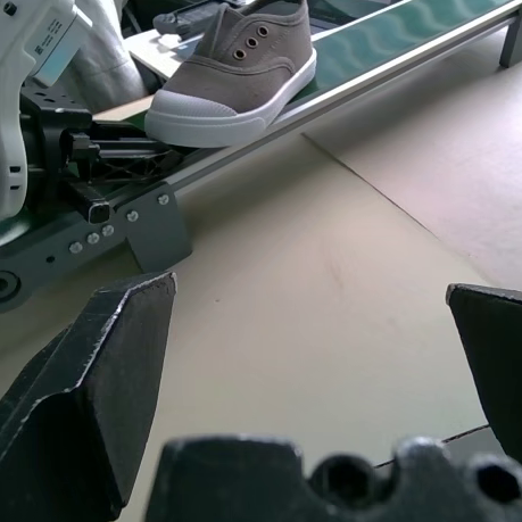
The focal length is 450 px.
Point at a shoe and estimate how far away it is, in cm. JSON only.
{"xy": [237, 76], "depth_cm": 28.2}
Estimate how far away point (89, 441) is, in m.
0.06
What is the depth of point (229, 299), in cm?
28.6
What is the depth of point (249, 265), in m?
0.30
